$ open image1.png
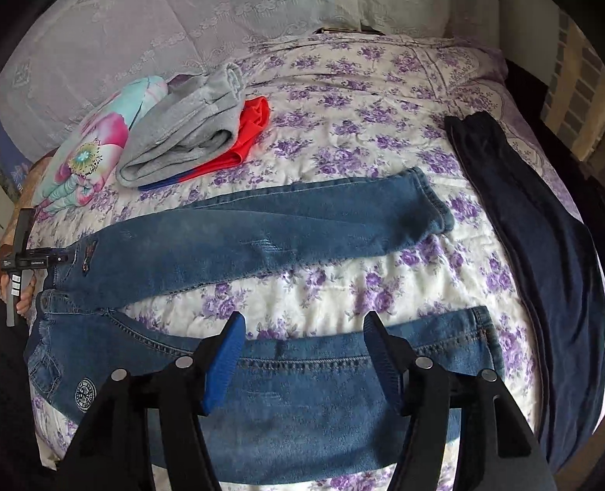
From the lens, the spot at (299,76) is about 43.5 cm away.
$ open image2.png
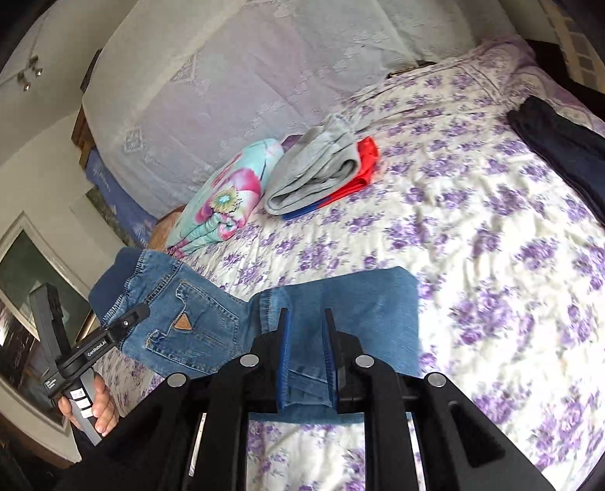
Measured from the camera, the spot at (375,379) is 6.5 cm away.
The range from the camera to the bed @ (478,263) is 21.2 cm.
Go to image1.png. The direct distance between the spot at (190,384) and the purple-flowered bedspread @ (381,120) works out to 45.3 cm.
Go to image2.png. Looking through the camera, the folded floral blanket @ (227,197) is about 62.6 cm away.
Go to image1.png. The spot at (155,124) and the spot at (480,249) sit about 46.4 cm from each other.
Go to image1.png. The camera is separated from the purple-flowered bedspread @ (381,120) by 37.4 cm.
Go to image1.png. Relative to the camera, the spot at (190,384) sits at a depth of 6.3 cm.
